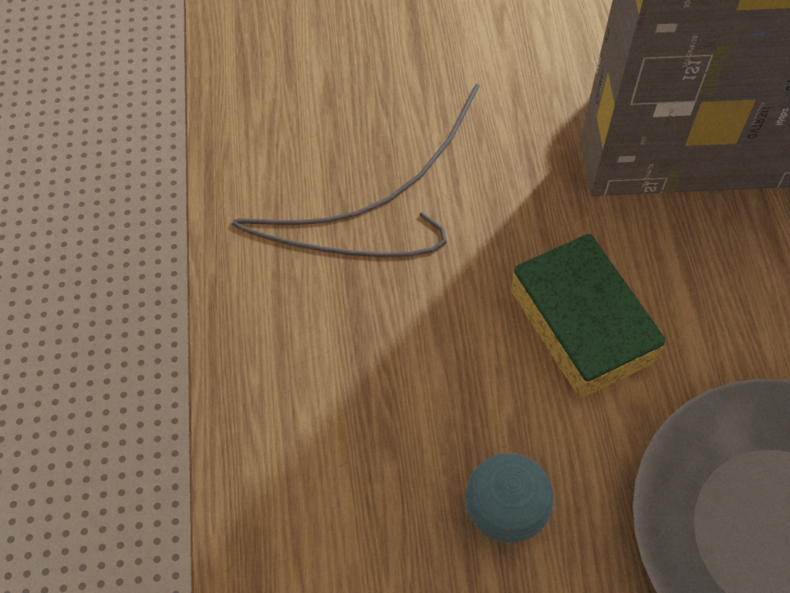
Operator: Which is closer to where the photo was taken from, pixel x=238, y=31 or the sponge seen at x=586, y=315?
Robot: sponge seen at x=586, y=315
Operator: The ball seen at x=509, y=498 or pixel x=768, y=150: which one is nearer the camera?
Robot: ball seen at x=509, y=498
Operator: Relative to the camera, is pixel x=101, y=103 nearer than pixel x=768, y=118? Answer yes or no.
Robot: no
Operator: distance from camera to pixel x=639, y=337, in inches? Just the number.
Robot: 28.1
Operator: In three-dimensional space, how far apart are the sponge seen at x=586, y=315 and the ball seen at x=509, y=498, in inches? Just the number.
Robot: 6.1
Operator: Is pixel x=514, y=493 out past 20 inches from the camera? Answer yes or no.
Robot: yes
